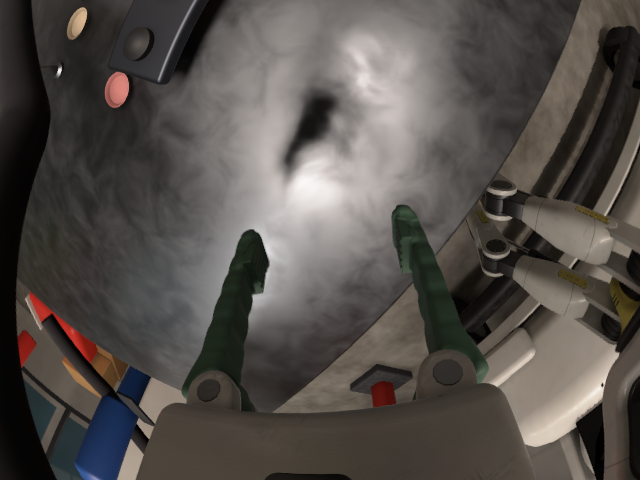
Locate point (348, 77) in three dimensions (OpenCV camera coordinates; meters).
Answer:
(0.030, -0.171, 0.225)

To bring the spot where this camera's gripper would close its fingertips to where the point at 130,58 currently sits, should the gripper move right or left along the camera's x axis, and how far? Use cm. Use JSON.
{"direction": "left", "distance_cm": 18.7}

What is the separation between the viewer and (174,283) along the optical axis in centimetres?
37.0

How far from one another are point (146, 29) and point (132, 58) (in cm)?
3.1

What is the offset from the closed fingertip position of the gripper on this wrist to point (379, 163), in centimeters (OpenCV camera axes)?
(6.3, -8.6, 9.6)

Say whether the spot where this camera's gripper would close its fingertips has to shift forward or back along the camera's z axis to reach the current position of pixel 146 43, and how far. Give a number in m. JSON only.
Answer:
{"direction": "back", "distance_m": 0.035}

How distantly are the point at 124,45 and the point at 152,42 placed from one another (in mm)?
32

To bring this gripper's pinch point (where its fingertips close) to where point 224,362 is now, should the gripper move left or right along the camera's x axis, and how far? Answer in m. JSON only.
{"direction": "left", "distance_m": 0.043}

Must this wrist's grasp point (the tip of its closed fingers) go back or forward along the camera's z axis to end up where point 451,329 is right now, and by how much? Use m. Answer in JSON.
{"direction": "back", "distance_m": 0.101}

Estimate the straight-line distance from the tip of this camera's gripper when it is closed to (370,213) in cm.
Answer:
14.3

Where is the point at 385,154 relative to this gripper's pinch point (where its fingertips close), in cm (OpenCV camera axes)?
(6.9, -9.6, 9.1)

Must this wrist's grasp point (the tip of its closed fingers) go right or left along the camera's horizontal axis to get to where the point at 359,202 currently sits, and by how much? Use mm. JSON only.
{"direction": "right", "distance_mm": 42}

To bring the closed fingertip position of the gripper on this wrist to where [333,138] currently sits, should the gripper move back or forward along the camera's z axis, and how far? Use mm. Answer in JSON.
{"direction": "forward", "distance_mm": 83}

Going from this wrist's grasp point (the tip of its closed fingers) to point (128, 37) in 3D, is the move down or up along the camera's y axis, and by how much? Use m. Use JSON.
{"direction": "up", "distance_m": 0.190}

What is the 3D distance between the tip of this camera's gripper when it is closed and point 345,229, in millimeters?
142

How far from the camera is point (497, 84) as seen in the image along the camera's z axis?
212mm

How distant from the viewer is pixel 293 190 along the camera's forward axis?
29.1cm

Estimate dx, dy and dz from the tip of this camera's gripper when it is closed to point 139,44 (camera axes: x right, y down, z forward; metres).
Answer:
(-0.172, -0.179, -0.039)

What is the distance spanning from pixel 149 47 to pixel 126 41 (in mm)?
28

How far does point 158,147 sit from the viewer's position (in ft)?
0.85
